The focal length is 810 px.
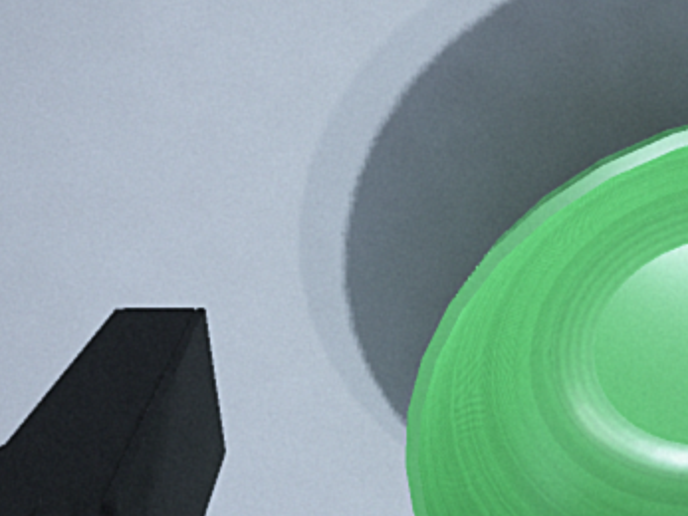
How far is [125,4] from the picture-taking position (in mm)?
194

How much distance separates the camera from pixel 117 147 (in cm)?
21.2

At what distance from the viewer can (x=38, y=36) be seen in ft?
0.66

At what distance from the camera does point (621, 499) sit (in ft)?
0.76

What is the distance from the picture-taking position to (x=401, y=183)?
0.677 ft

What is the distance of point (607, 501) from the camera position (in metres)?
0.23

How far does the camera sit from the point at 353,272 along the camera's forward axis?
8.68 inches

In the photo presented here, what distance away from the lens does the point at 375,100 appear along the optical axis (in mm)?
197
